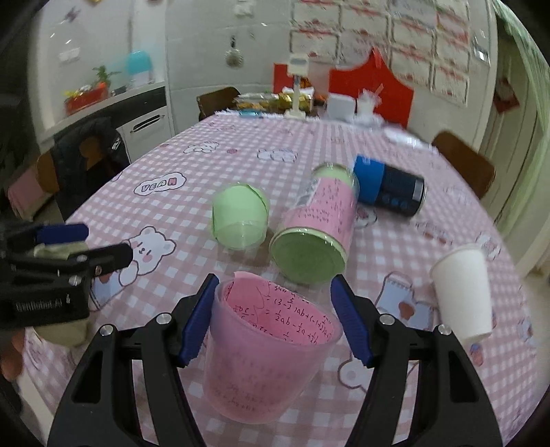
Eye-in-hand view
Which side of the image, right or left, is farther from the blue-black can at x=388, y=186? Left
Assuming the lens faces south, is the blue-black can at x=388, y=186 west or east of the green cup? West
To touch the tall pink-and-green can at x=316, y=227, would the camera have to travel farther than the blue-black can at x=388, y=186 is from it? No
